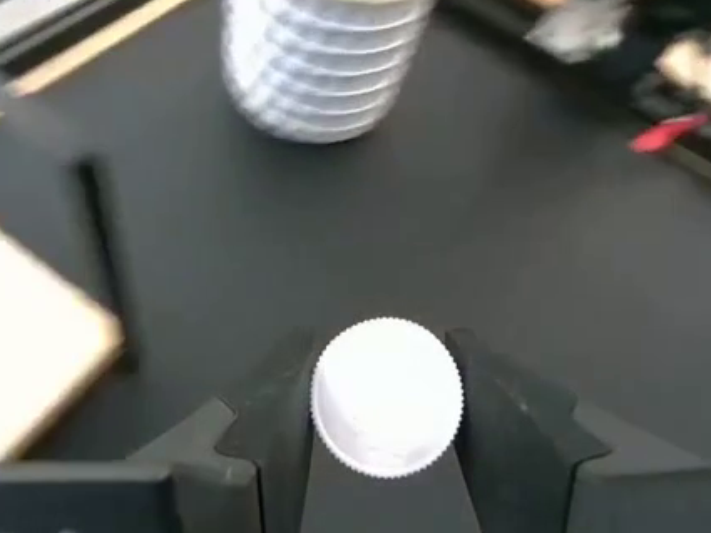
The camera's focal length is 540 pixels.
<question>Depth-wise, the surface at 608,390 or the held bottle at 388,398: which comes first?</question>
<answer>The closer one is the held bottle at 388,398.</answer>
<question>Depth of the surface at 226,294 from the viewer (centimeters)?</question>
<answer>Roughly 33.0 centimeters from the viewpoint.</answer>
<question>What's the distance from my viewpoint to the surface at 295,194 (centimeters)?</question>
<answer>Its depth is about 38.0 centimeters.</answer>
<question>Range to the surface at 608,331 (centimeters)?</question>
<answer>38.5 centimeters, roughly.</answer>
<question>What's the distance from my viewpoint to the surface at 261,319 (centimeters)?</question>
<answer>Looks like 32.7 centimeters.</answer>
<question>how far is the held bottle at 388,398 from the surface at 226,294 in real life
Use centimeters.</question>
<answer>25.3 centimeters</answer>
